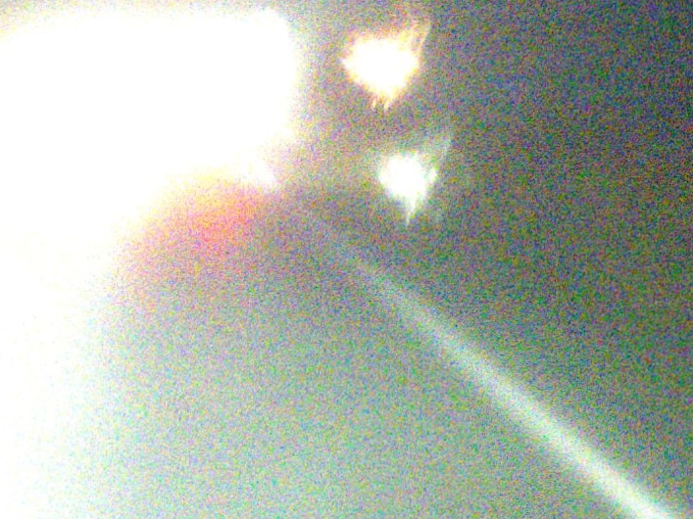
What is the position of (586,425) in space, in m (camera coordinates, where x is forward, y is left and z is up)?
(16.16, -1.15, -0.79)

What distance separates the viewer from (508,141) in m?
43.8

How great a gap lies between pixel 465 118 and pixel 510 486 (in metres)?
30.4

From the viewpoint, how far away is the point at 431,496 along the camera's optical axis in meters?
13.2

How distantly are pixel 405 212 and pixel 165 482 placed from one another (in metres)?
30.6

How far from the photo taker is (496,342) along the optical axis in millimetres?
21216

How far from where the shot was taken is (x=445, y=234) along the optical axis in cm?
4373

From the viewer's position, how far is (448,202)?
144 ft

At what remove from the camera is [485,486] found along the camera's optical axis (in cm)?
1340

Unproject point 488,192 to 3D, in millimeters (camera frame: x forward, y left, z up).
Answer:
(43715, -1846, 868)

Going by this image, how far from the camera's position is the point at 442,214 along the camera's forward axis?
144 feet

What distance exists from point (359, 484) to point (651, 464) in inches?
50.7

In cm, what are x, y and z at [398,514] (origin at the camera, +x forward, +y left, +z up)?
(1232, -19, -92)

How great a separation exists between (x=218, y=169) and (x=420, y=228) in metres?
11.1

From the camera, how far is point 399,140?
43824 millimetres

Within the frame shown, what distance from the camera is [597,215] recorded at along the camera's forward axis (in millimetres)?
41430
